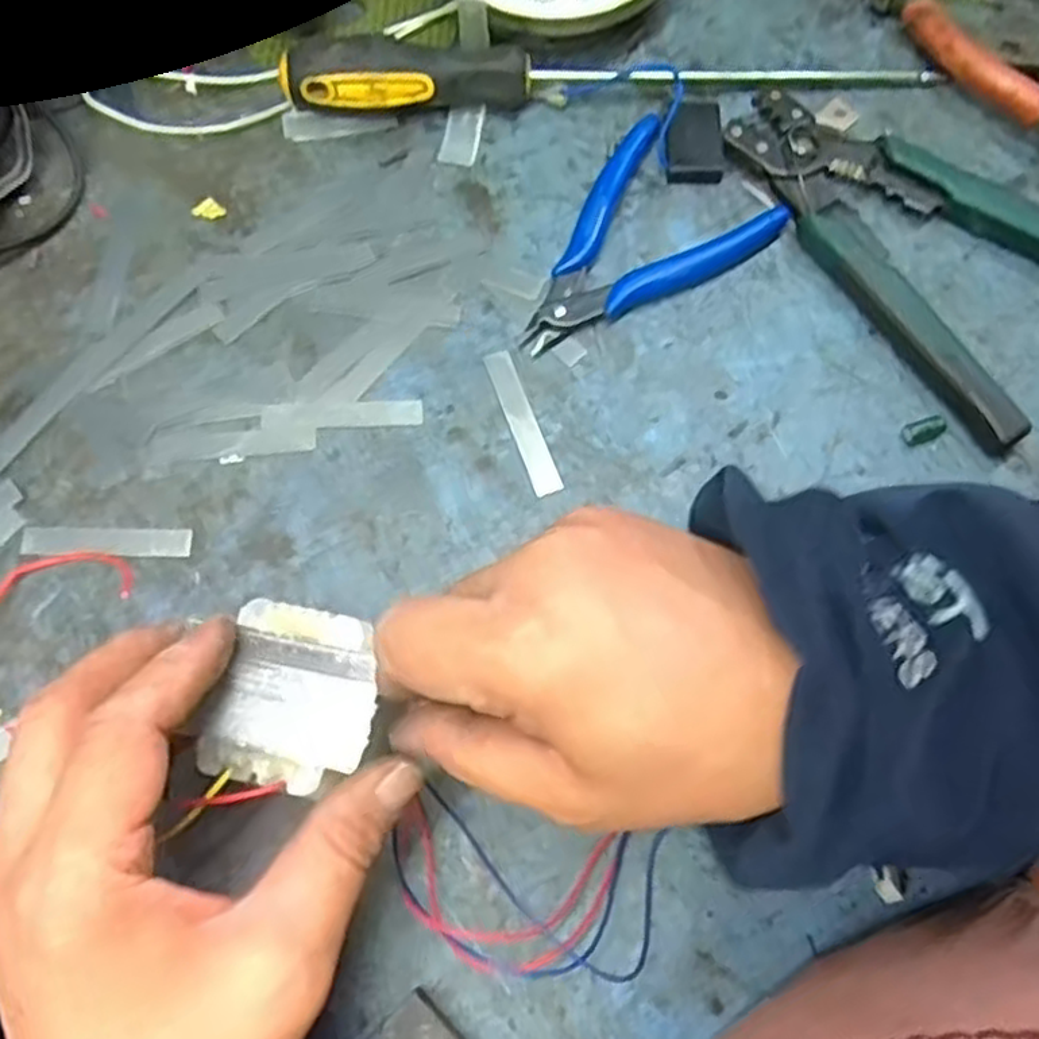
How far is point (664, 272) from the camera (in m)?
0.377
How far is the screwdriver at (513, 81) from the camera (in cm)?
40.6
